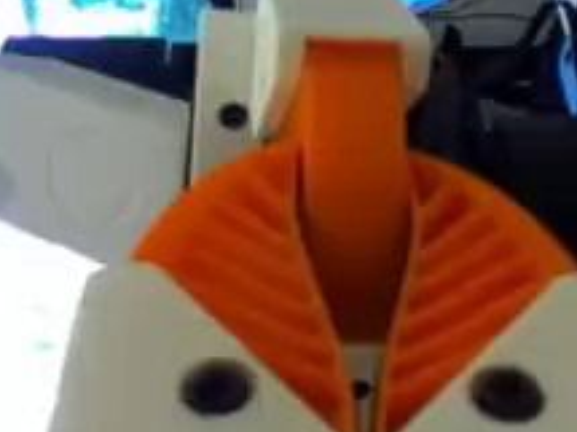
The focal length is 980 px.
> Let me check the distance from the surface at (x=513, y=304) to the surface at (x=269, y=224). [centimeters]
Approx. 3.7 cm
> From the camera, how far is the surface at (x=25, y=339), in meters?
Approx. 2.585 m
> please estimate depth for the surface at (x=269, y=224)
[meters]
Approx. 0.144 m
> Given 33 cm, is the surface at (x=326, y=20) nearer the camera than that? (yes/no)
Yes
